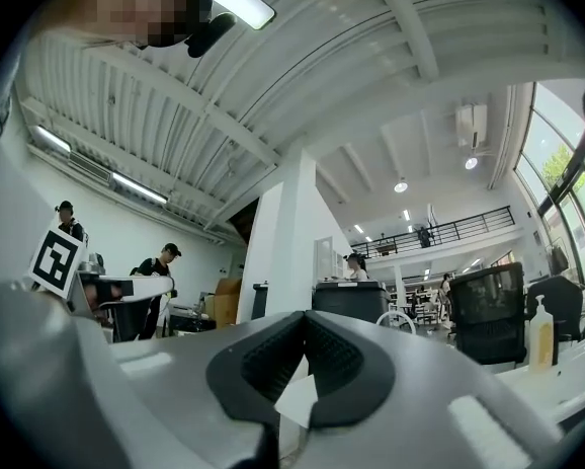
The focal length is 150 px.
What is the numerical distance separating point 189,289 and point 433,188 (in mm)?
8787

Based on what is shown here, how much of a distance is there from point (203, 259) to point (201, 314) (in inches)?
102.74

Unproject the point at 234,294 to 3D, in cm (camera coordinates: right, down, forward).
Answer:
(-72.7, 73.4, 177.7)

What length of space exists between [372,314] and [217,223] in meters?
3.347

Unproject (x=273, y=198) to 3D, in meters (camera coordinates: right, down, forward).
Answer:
(-0.286, -0.550, 2.273)

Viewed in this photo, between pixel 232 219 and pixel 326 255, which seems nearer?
pixel 326 255

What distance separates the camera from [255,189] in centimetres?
218.2

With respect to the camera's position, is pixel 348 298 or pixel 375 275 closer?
pixel 348 298

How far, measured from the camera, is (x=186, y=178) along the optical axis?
91.93 inches

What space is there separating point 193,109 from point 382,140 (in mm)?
5234

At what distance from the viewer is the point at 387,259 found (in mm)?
5453

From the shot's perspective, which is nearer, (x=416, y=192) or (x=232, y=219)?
(x=232, y=219)

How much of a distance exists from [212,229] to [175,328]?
2.862 meters

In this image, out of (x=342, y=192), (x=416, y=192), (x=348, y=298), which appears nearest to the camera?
(x=348, y=298)

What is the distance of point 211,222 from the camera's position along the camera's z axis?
3.162 meters

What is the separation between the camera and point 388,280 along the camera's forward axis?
17.312 feet

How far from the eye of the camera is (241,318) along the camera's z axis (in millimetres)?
1529

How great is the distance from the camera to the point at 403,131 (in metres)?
3.472

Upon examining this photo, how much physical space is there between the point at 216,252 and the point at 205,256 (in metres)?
0.311

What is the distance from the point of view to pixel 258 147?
1642mm

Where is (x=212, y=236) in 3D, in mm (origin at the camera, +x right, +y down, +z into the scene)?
(-2130, 53, 3835)

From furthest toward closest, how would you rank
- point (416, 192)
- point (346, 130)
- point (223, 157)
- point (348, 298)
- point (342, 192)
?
1. point (342, 192)
2. point (416, 192)
3. point (223, 157)
4. point (346, 130)
5. point (348, 298)

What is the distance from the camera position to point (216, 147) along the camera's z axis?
1.784 m
